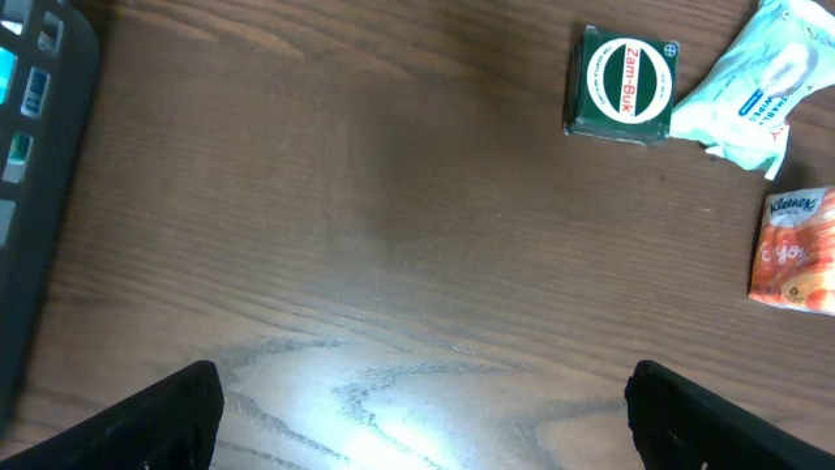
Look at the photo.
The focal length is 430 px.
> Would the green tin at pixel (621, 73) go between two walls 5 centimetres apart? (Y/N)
N.
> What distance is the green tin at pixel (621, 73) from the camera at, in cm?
26.5 centimetres.
